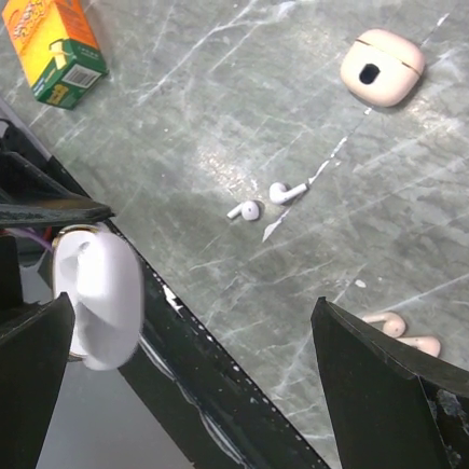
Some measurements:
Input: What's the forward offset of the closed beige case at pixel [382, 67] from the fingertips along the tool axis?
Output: around 209 mm
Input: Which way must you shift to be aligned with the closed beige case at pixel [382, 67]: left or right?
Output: right
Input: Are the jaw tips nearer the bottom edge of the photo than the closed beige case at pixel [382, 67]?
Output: yes
